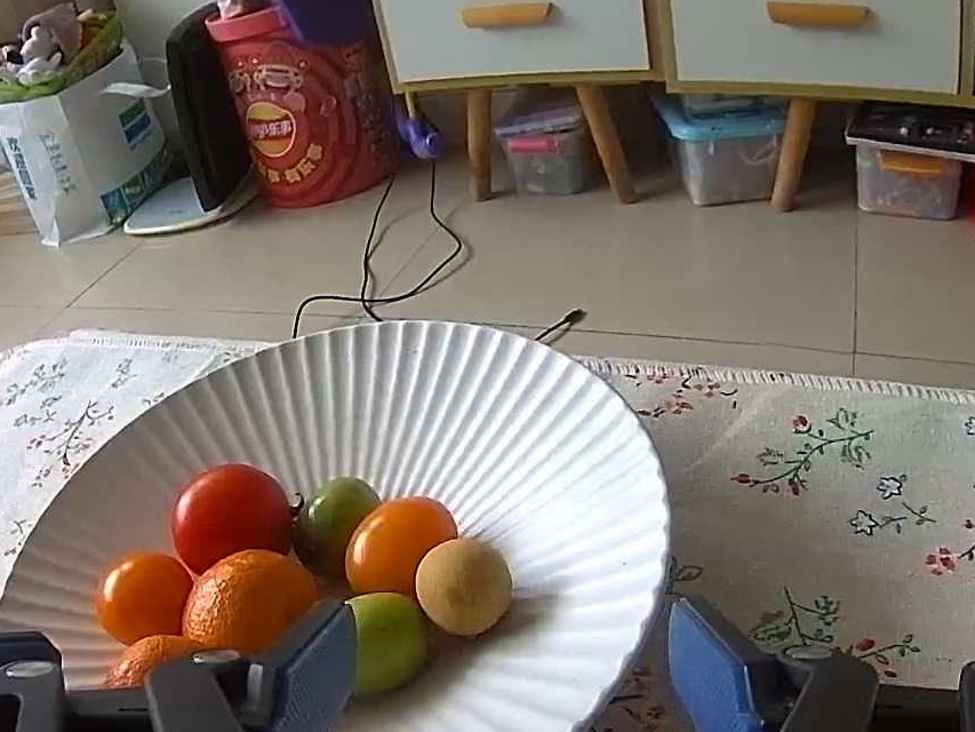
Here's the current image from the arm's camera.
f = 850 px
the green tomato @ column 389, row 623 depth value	0.213 meters
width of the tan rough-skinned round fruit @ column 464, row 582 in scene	0.025 meters
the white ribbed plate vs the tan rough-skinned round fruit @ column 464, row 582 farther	the white ribbed plate
